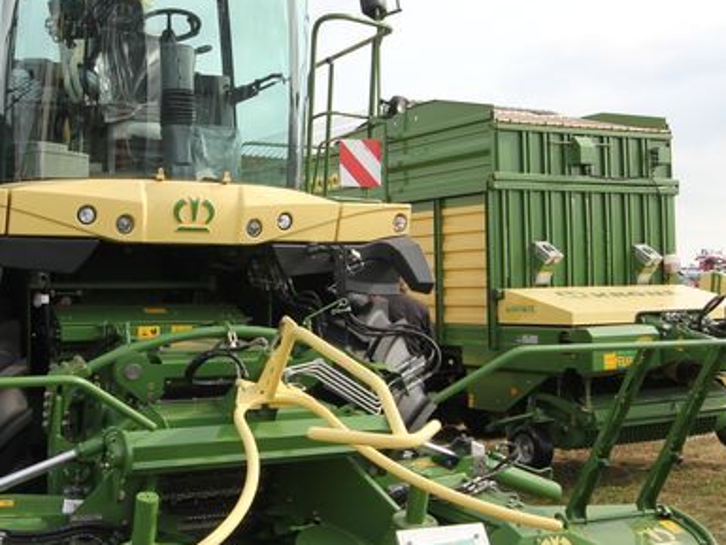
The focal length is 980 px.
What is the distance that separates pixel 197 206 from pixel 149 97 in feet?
2.12

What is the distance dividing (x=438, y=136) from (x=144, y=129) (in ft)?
17.2

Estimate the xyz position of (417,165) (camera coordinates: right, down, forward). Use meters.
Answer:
(0.51, -1.04, 9.53)

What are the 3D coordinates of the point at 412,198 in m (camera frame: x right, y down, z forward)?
(0.46, -0.71, 9.49)

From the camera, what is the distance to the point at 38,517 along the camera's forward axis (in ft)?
10.6

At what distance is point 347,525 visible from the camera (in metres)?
3.62

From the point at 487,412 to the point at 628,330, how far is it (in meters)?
1.68

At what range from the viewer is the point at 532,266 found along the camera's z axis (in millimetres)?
8716

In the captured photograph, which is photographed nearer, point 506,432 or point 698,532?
point 698,532

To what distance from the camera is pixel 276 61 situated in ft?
15.7

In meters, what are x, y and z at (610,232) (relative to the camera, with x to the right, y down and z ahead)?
(2.24, -0.37, 9.24)

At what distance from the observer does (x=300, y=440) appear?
328cm

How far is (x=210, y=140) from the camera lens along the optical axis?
178 inches

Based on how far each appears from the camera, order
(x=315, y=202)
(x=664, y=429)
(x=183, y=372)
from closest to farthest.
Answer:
(x=183, y=372) → (x=315, y=202) → (x=664, y=429)

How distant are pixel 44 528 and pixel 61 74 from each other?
2118 millimetres

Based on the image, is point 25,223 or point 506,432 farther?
point 506,432

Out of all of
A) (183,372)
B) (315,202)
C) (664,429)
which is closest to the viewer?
(183,372)

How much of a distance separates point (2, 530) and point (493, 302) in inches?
237

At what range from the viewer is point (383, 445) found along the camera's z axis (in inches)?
121

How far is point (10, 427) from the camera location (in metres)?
3.68

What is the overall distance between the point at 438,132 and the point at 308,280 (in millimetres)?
4524

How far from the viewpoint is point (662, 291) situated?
8.95 m
